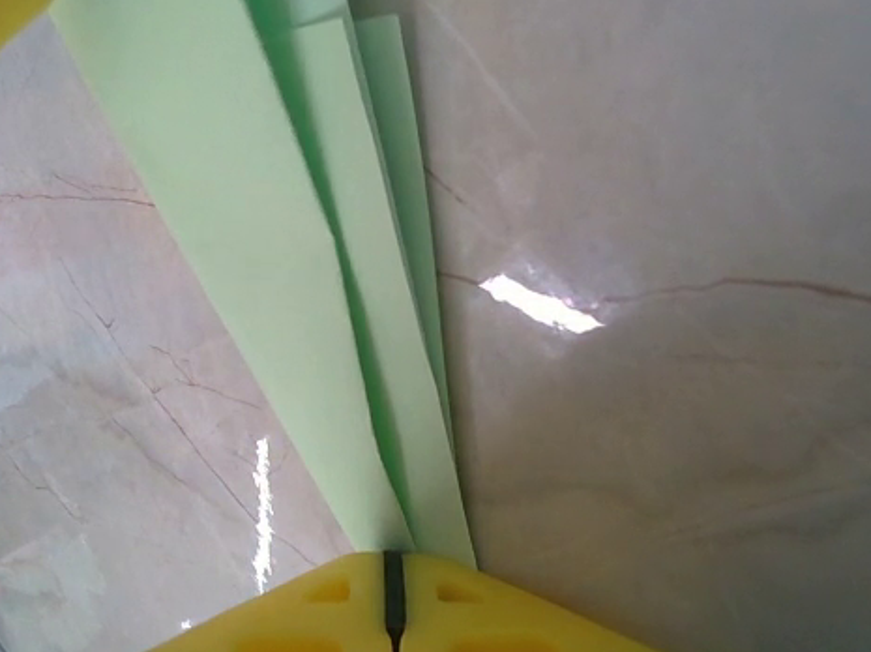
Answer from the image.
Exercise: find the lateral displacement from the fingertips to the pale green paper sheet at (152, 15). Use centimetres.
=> Left: 2.7 cm
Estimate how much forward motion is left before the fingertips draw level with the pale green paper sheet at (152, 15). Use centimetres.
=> ~1.9 cm
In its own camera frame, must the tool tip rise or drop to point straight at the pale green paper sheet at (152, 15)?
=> Up
